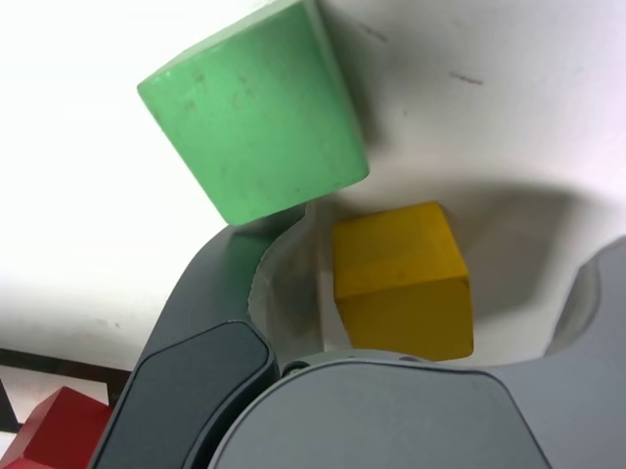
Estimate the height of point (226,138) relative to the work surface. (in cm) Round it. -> 4 cm.
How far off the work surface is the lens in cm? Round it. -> 12 cm.
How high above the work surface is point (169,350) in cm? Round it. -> 8 cm.
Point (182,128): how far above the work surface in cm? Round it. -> 4 cm.
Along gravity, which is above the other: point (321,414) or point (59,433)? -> Point (321,414).
